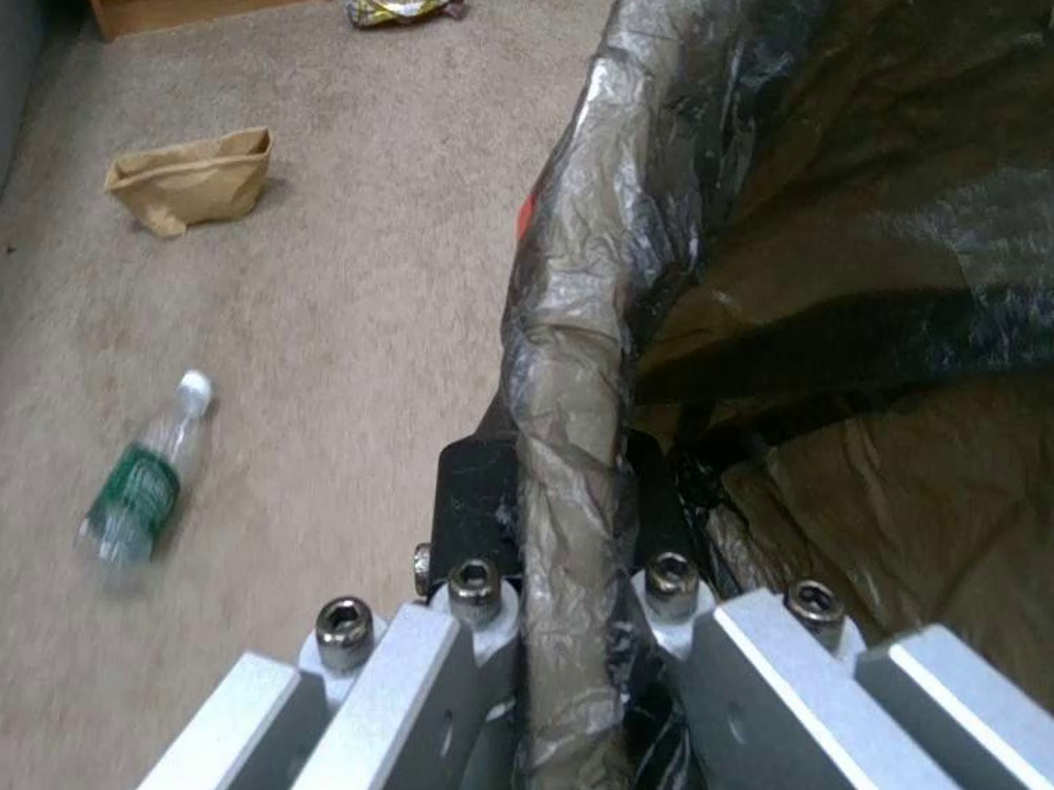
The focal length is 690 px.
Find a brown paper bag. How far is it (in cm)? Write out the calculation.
Position in the image: (195, 182)
Endpoints: (122, 201), (266, 171)
Size in the image = √((266 - 122)² + (201 - 171)²) = 147 px
True size ≈ 16.7 cm
Depth = focal length × true size / size in the image = 690 × 16.7 / 147 = 78.4 cm
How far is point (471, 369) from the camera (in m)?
0.683
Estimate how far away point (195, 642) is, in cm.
54.8
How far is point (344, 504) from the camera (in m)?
0.612
